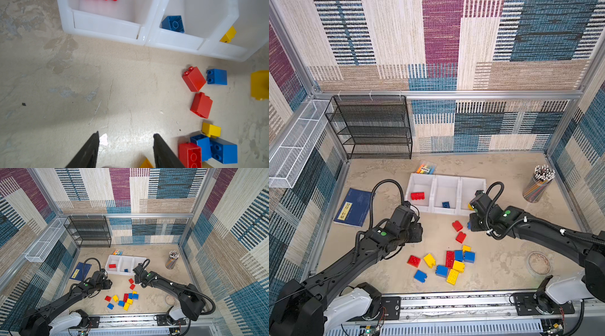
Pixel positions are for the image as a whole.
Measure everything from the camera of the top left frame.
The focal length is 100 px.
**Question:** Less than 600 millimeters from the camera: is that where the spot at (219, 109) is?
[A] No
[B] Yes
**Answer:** B

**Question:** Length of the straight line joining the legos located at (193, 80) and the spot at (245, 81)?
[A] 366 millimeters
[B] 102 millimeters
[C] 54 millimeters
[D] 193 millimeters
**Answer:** D

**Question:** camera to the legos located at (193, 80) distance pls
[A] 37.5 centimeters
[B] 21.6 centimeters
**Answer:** B

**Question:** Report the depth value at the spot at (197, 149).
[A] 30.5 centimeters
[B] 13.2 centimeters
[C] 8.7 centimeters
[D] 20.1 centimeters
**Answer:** D

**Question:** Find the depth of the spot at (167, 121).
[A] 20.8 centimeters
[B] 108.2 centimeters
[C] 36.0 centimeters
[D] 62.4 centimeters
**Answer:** A

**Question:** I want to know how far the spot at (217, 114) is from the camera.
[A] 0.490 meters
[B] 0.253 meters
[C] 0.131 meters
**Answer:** B

